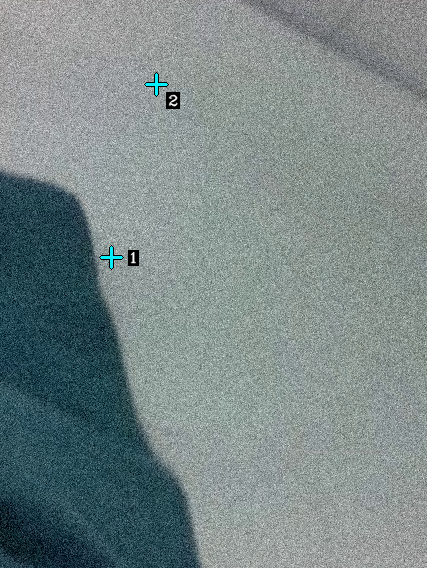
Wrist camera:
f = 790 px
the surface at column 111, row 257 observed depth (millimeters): 397
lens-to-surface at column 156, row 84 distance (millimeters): 564
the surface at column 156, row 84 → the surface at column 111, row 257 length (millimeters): 212
